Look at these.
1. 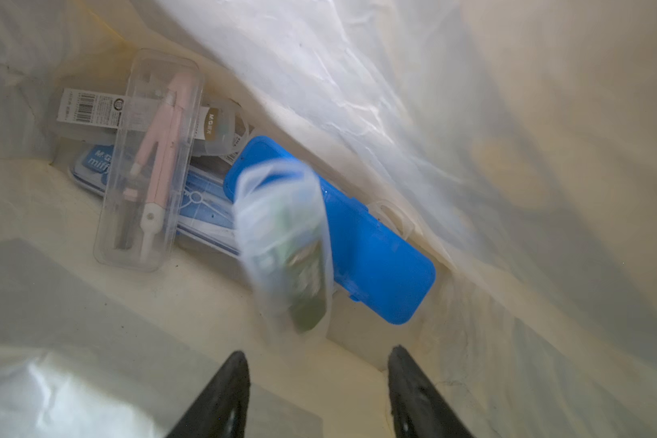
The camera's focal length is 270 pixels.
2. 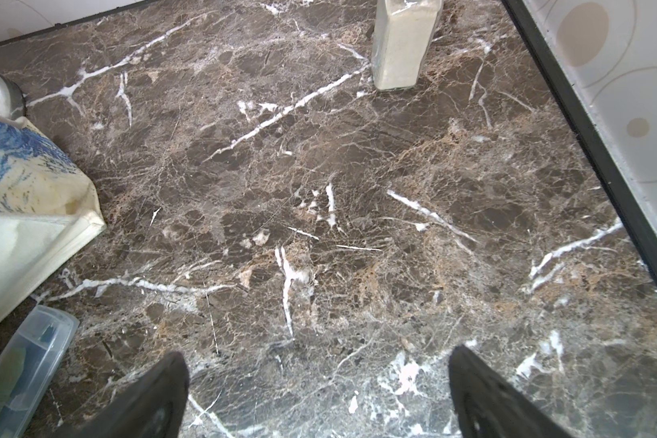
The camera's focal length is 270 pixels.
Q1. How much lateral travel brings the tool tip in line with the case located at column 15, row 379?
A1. 245 mm left

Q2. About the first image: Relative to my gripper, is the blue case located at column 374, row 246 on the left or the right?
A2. Right

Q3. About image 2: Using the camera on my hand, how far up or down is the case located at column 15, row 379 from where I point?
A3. 124 mm down

